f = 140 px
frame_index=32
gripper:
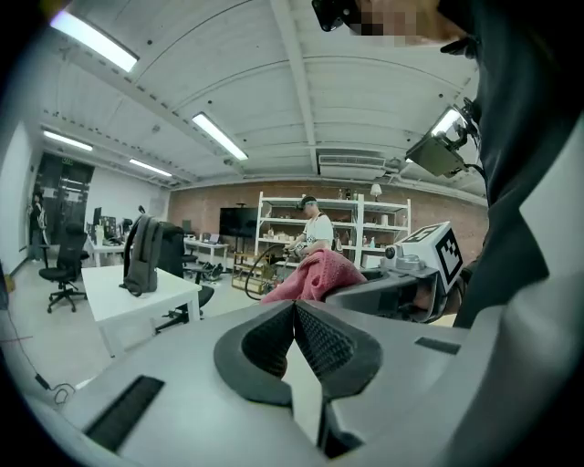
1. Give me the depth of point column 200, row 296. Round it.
around 1.2 m
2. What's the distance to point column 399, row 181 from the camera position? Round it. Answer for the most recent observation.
around 2.6 m
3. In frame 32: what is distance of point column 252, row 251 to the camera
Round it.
around 3.6 m
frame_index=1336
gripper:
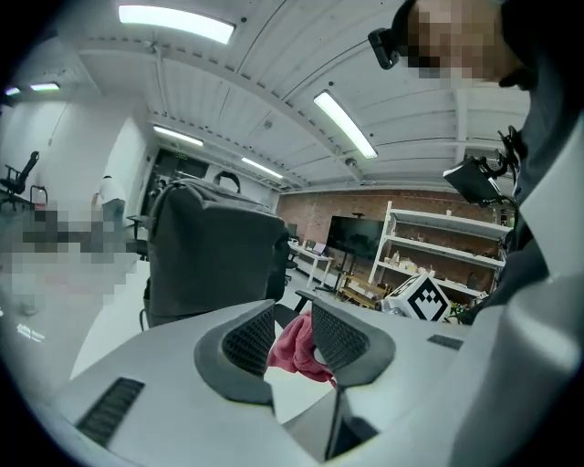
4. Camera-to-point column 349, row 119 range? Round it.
around 1.3 m
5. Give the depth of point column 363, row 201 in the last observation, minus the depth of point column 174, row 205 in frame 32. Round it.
-1.3 m
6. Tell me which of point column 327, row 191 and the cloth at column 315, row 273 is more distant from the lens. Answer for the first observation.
point column 327, row 191
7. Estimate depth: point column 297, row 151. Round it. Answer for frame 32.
around 2.7 m
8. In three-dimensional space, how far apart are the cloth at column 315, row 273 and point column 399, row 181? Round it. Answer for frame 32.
around 3.7 m
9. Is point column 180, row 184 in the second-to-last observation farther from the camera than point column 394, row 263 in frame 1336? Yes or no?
yes
